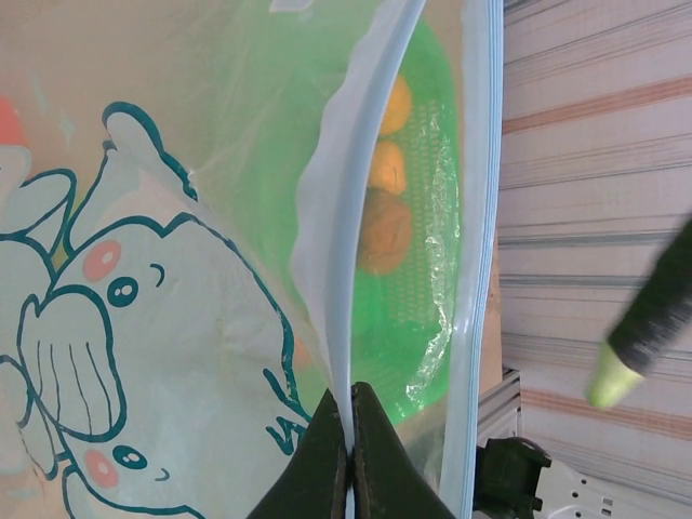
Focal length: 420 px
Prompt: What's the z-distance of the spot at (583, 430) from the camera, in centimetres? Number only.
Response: 74.4

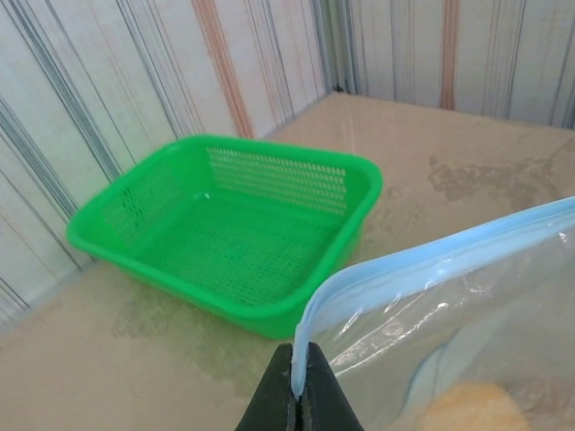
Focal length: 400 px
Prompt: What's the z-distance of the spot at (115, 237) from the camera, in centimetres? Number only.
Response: 58.1

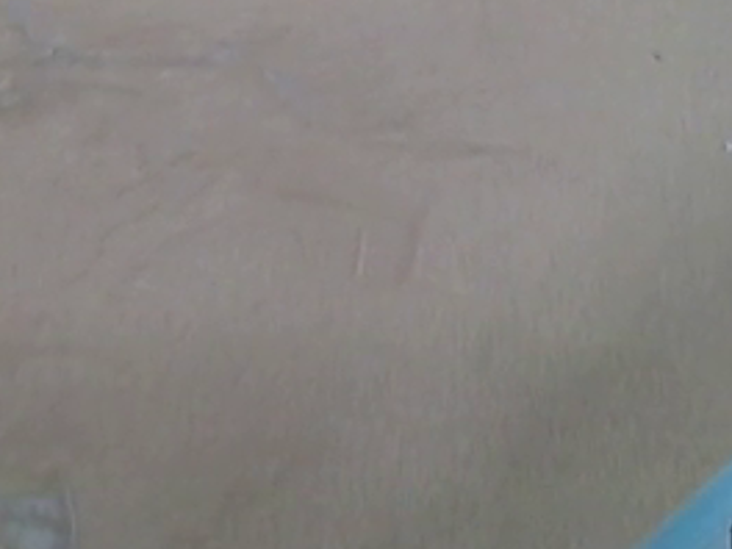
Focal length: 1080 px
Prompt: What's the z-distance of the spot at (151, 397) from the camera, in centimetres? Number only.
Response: 18.3

